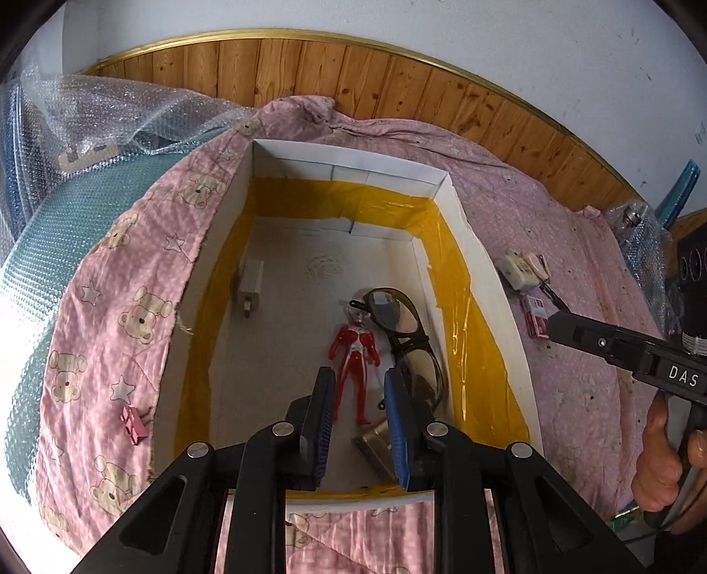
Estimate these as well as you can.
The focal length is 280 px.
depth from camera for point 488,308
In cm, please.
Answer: 21.5
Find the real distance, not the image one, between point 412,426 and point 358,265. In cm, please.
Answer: 27.4
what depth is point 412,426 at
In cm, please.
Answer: 7.6
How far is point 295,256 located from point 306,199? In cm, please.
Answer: 6.9
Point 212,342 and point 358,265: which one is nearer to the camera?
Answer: point 212,342
